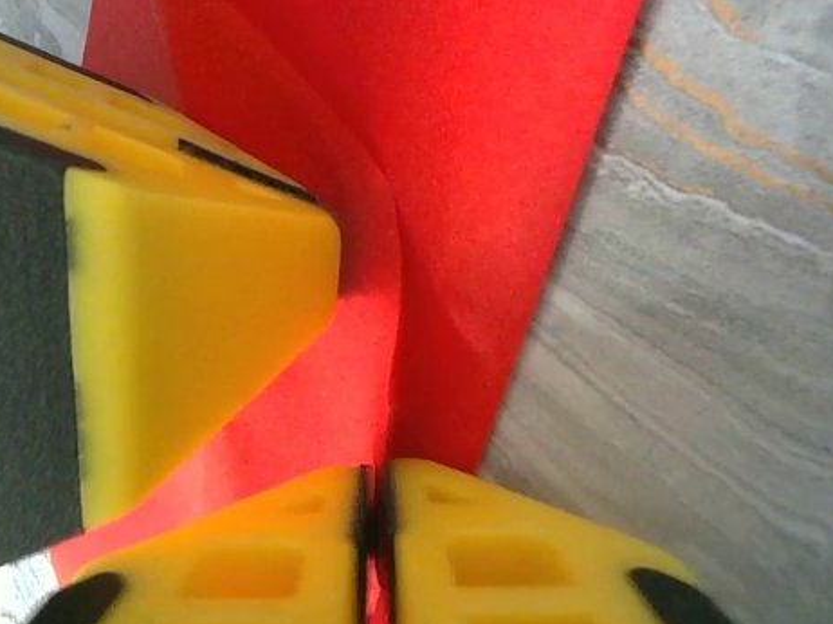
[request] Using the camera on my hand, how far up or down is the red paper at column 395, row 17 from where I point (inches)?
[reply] up: 2.3 in
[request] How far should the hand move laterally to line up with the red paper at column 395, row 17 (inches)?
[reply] right: 0.1 in
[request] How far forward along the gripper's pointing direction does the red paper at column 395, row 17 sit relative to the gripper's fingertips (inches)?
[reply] 0.7 in
